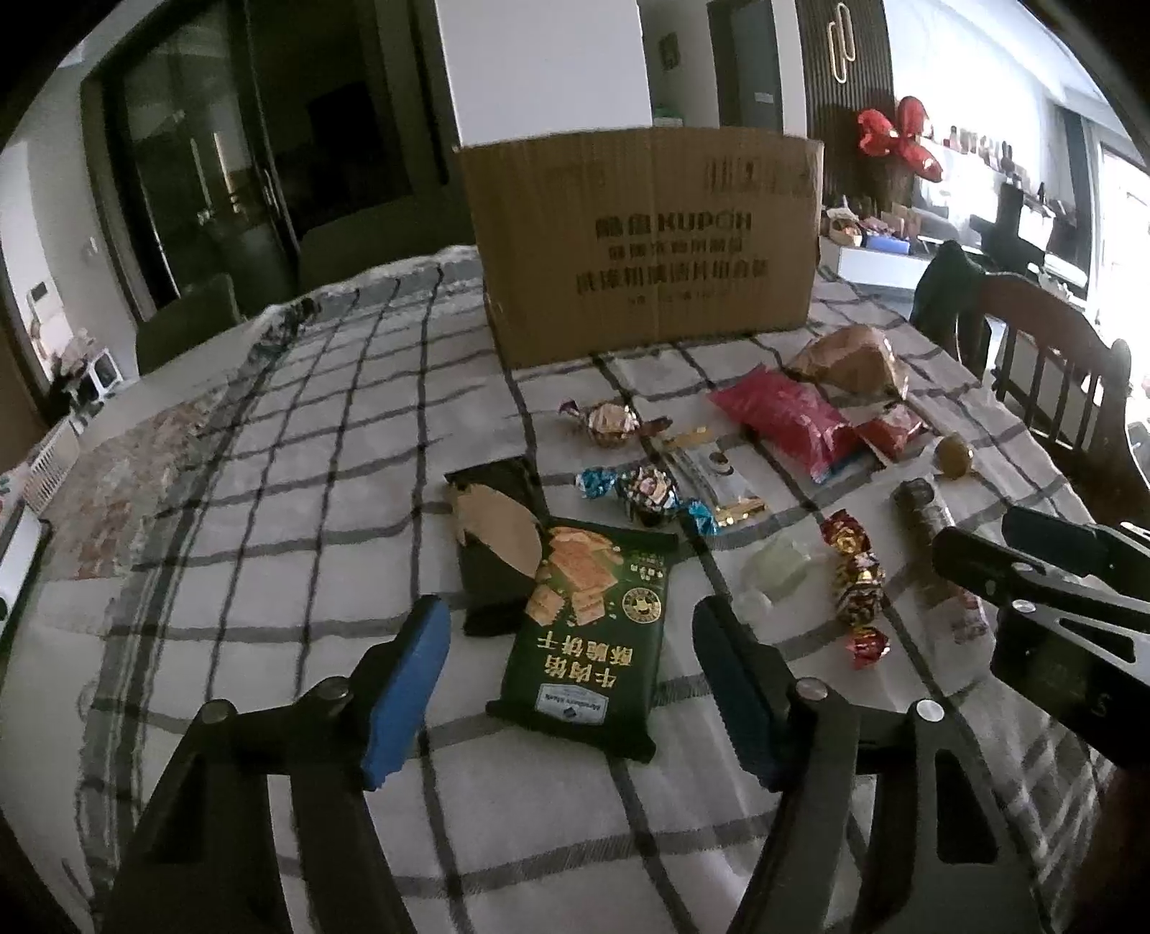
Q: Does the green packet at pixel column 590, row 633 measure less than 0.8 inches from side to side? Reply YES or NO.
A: NO.
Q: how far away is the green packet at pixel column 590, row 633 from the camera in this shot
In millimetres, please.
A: 135 millimetres.
